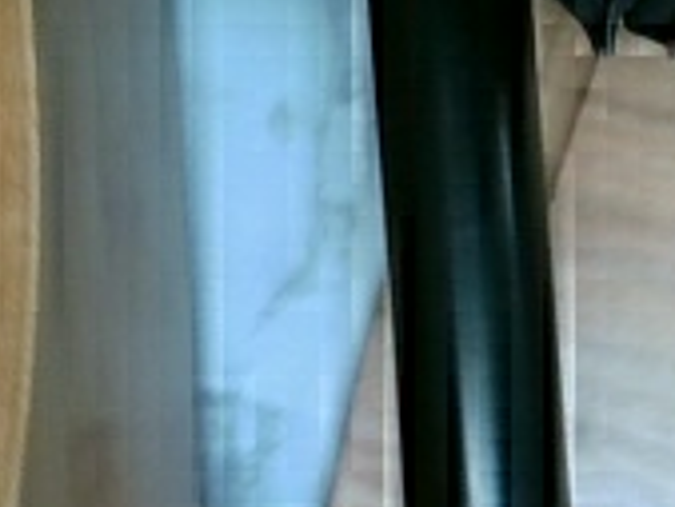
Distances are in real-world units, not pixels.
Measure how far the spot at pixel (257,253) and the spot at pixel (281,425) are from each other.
0.034 meters
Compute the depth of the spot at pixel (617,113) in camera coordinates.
0.214 meters
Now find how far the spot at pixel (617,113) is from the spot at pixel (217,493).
0.103 meters
